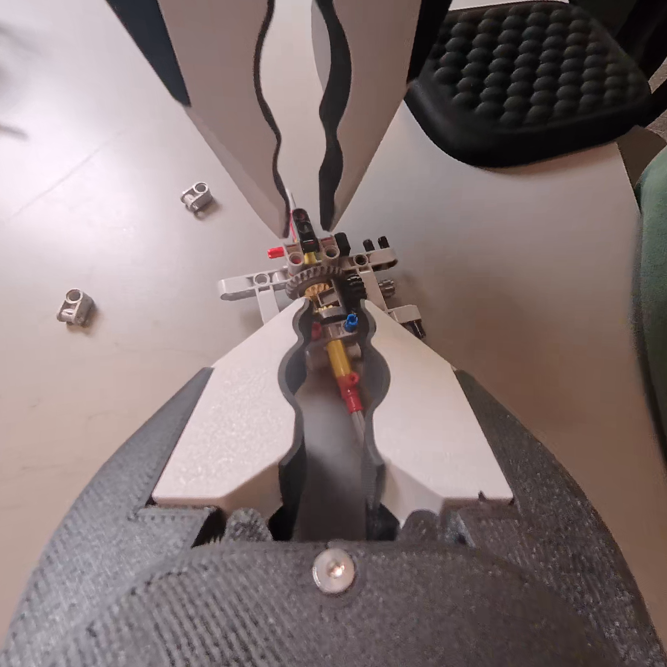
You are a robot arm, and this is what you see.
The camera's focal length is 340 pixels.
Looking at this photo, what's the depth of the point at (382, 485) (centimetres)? 7.2 centimetres
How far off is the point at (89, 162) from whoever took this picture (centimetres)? 18.7 centimetres
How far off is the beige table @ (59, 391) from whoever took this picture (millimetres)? 147 millimetres
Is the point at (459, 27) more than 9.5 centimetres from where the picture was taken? Yes
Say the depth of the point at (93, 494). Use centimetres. 6.4 centimetres
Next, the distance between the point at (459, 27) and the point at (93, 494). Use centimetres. 32.1 centimetres
